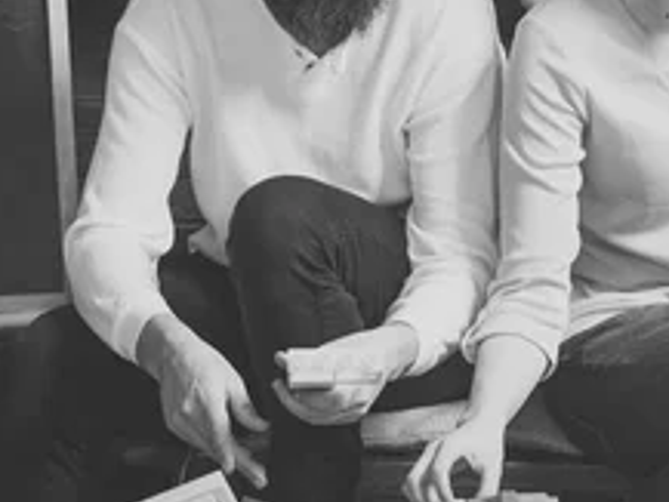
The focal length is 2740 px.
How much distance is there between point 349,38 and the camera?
3046 mm

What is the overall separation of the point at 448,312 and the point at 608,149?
248mm

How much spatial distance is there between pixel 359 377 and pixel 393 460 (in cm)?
21

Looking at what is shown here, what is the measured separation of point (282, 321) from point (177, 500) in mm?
238

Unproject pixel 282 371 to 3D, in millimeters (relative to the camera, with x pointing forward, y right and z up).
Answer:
(2817, -54, -123)

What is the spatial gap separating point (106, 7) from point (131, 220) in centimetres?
83

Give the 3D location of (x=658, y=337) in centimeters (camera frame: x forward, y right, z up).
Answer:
(287, 34, -9)

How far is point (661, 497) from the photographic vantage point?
290cm

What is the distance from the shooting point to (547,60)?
2.92 m

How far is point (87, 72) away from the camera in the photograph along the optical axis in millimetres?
3875

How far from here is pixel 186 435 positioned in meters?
2.87

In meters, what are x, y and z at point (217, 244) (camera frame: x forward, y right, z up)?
(3.17, -0.14, 0.01)

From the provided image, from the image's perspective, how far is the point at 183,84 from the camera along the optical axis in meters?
3.10

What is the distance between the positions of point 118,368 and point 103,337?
0.09 metres

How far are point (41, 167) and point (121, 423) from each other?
1.44 ft

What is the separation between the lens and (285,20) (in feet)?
10.0

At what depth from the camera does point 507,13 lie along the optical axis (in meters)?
3.69

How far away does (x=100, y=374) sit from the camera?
305cm
